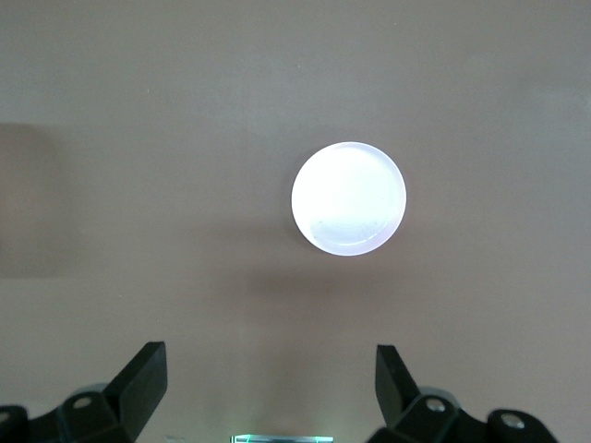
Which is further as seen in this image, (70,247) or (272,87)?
(70,247)

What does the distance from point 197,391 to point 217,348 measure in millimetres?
98

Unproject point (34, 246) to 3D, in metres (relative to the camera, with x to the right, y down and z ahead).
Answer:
(-0.451, 0.041, 0.607)

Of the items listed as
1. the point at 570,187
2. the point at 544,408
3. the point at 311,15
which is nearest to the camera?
the point at 311,15

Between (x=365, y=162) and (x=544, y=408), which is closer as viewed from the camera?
(x=365, y=162)

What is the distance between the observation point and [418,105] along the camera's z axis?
0.569m

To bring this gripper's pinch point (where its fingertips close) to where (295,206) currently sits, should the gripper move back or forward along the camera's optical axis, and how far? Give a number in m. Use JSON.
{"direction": "forward", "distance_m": 0.421}

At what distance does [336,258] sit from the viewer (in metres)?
0.615

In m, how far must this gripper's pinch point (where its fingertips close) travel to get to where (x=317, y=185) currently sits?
0.442

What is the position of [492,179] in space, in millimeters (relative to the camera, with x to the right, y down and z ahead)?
(325, -73, 592)

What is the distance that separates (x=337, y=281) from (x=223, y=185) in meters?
0.254

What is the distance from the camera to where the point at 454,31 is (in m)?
0.549

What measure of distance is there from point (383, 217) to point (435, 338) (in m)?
0.248

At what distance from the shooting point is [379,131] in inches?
22.68

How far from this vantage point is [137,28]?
54.4cm

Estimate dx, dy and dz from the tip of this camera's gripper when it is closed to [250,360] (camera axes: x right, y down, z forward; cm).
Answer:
(-7.5, 19.1, 48.6)

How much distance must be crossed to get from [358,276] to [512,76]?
0.407 meters

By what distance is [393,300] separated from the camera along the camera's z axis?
0.630 metres

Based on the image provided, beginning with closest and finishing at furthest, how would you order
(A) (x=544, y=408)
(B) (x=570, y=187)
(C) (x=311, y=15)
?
1. (C) (x=311, y=15)
2. (B) (x=570, y=187)
3. (A) (x=544, y=408)

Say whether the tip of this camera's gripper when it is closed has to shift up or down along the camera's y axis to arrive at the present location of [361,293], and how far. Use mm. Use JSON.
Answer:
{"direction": "down", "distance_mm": 65}

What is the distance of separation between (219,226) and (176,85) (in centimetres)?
23.5

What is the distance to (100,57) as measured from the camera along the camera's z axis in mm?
552

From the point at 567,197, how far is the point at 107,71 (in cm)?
78.0

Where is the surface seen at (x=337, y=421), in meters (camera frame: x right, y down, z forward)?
(0.076, 0.378, 0.675)

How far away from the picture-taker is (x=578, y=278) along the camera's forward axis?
626mm

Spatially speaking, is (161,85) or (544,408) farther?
(544,408)

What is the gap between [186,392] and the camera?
2.169 ft
